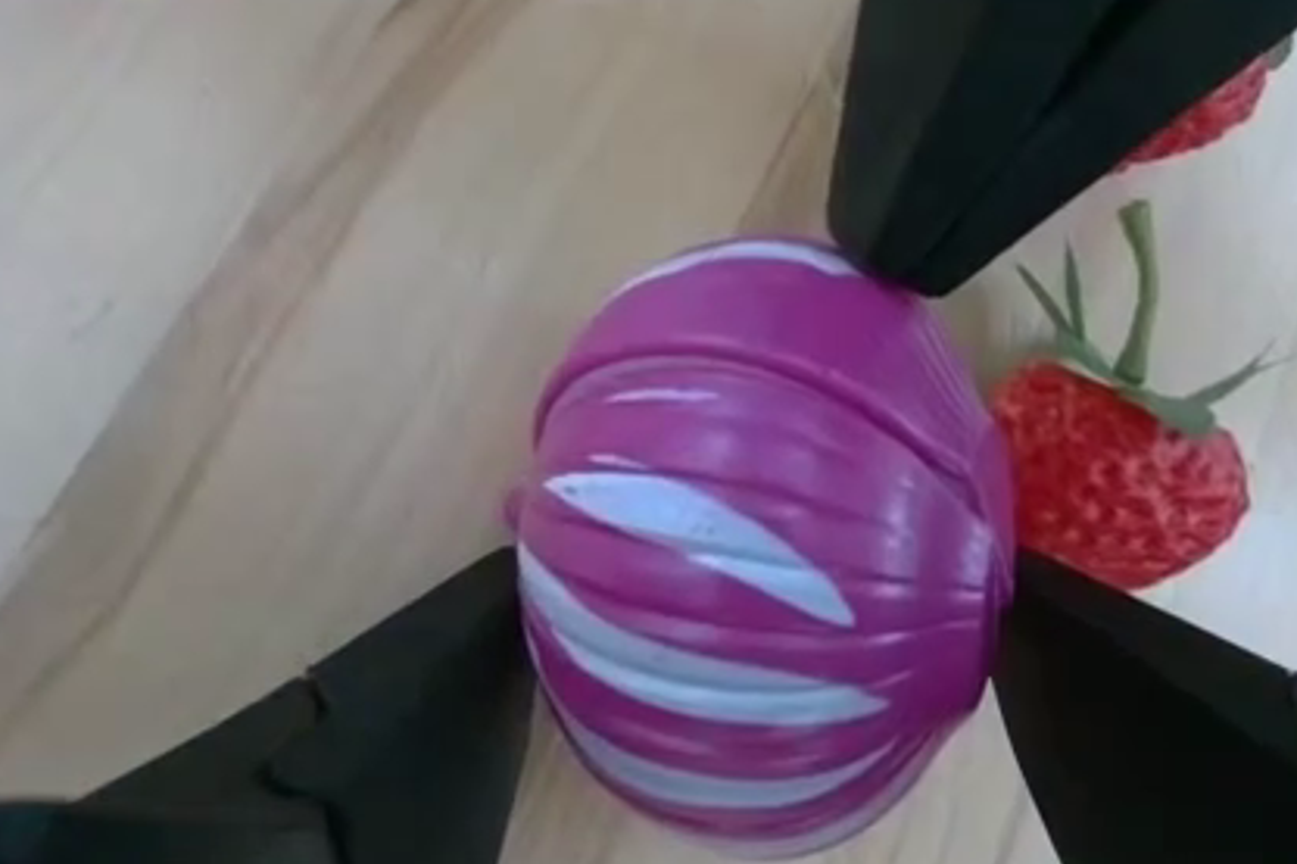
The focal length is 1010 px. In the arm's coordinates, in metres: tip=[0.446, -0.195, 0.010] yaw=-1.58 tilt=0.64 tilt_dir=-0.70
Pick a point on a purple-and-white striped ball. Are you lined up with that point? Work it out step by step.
Purple-and-white striped ball: at (765, 497)
Going straight down, the gripper lands at: (765, 600)
Error right in the image ≈ -0.018 m
Error up in the image ≈ 0.009 m
Image right, in the arm's axes = (cos(yaw), sin(yaw)) = (cos(-1.58), sin(-1.58)) = (-0.009, -1.000)
Image up, in the arm's axes = (-sin(yaw), cos(yaw)) = (1.000, -0.009)
Move = error right * image right + error up * image up = -0.018 * (-0.009, -1.000) + 0.009 * (1.000, -0.009) = (0.009, 0.018) m
New position = tip + move = (0.446, -0.195) + (0.009, 0.018) = (0.455, -0.177) m
Length of the move = sqrt(0.009^2 + 0.018^2) = 0.02012 m
Lined up (within 0.02 m)? 0.02012 >= 0.02, so no
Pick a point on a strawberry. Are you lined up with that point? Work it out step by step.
Strawberry: at (1123, 450)
Going straight down, the gripper lands at: (765, 600)
Error right in the image ≈ 0.036 m
Error up in the image ≈ 0.016 m
Image right, in the arm's axes = (cos(yaw), sin(yaw)) = (cos(-1.58), sin(-1.58)) = (-0.009, -1.000)
Image up, in the arm's axes = (-sin(yaw), cos(yaw)) = (1.000, -0.009)
Move = error right * image right + error up * image up = 0.036 * (-0.009, -1.000) + 0.016 * (1.000, -0.009) = (0.016, -0.036) m
New position = tip + move = (0.446, -0.195) + (0.016, -0.036) = (0.462, -0.231) m
Length of the move = sqrt(0.016^2 + (-0.036)^2) = 0.039 m
Lined up (within 0.02 m)? 0.039 >= 0.02, so no
